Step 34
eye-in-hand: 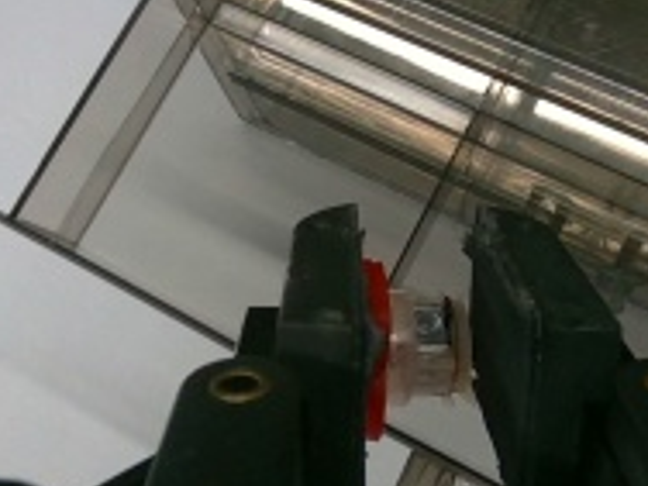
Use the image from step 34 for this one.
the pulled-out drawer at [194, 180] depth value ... 0.25 m.
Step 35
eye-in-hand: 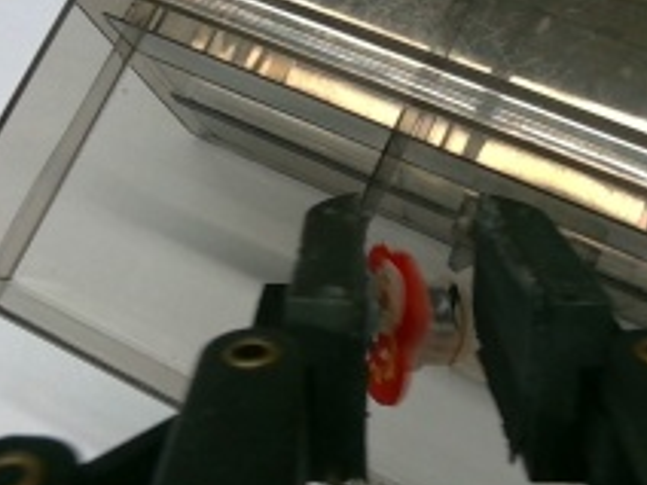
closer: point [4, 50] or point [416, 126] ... Point [416, 126].
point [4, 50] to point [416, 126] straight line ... 0.20 m.
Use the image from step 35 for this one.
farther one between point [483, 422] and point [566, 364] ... Point [483, 422].
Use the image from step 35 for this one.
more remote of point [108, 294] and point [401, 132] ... Point [108, 294].
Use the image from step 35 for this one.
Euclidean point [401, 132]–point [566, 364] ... 0.07 m.
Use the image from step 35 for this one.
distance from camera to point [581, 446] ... 0.07 m.
